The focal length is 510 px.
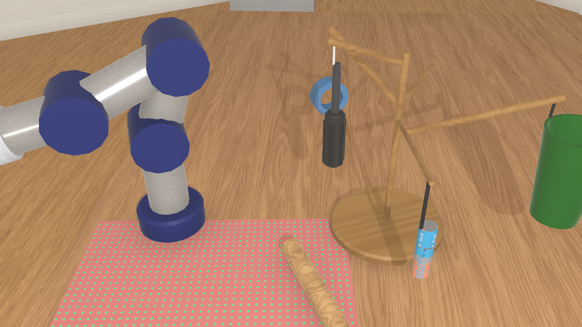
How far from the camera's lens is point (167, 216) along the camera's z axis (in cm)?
65.6

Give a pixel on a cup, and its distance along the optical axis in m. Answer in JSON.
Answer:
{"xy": [558, 173], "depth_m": 0.519}

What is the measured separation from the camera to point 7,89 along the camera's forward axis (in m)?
2.528

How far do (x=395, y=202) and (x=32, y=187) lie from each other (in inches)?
61.68

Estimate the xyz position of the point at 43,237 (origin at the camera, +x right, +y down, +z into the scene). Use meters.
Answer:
(-0.781, 0.233, 1.624)

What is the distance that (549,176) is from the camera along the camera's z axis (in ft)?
1.738

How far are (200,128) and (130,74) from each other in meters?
0.371

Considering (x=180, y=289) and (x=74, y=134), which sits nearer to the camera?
(x=74, y=134)

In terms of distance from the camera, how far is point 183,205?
664mm

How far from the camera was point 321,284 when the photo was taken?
571 millimetres

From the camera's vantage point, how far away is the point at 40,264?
1.524 m

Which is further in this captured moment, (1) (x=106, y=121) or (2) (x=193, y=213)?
(2) (x=193, y=213)

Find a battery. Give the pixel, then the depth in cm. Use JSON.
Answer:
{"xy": [424, 250], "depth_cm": 51.2}

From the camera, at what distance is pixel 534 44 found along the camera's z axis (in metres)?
1.229

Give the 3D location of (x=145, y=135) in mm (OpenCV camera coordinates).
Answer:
(-164, -32, 577)

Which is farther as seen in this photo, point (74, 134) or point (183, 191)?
point (183, 191)

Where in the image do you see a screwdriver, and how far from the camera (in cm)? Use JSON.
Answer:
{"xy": [334, 125], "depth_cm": 55.6}

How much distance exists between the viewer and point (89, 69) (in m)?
2.721

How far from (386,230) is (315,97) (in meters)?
0.195

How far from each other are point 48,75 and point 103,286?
237.6 cm
